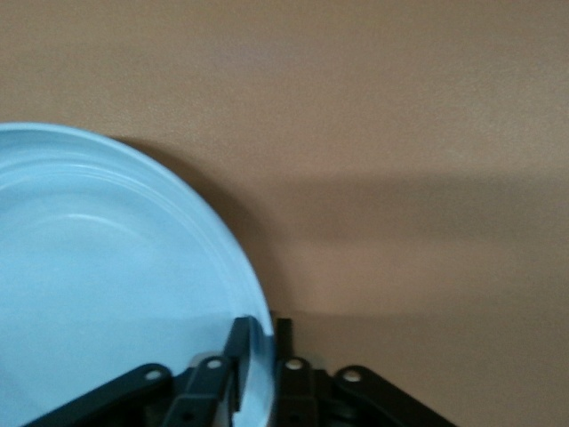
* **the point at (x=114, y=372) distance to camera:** 160 mm.
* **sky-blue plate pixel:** (x=107, y=285)
